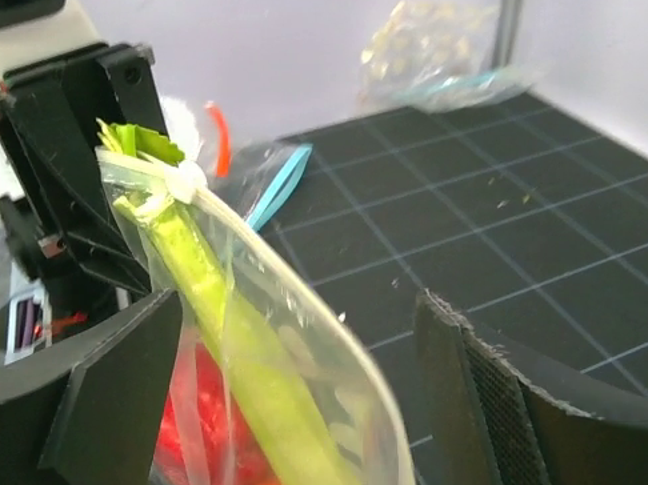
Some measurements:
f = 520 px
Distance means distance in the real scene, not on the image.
Calculate the distance from point (15,209) to point (370,121). Roughly is fine.
Answer: 55 centimetres.
Checking: how far is point (134,445) from my camera right now? Roughly is fine.
Answer: 11 centimetres.
Would you say point (44,484) sits under 16 centimetres away from the camera? (Y/N)
Answer: Y.
